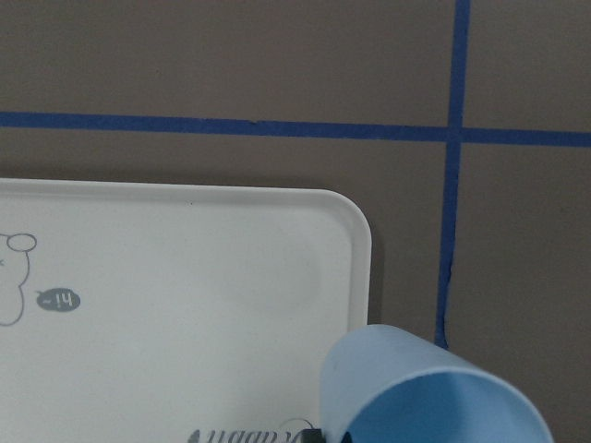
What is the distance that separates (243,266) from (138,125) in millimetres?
114

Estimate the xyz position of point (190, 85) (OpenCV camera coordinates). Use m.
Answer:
(-0.068, -0.090, 0.279)

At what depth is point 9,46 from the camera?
0.27 metres

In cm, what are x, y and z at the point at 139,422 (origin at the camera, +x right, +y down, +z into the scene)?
(-10.5, 13.4, 28.9)

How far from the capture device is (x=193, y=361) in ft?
0.94

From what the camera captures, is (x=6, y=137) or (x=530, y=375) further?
(x=530, y=375)

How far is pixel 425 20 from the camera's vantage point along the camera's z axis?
0.28 metres

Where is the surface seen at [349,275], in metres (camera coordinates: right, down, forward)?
(0.035, 0.034, 0.285)

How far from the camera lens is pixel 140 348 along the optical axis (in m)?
0.29

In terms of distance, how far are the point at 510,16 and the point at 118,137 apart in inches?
10.59

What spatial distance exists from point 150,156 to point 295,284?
127 millimetres

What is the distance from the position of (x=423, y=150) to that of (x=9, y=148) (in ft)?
0.89

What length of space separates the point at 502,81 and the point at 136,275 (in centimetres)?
27.5

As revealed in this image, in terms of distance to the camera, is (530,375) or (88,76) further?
(530,375)

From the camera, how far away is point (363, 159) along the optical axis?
286 millimetres

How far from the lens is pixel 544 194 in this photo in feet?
0.96

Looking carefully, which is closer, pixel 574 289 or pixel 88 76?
pixel 88 76

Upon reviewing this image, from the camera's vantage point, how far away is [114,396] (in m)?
0.29

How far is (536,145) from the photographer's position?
0.948 feet

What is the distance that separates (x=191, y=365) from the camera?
28.7cm

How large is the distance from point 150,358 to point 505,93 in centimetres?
29.5
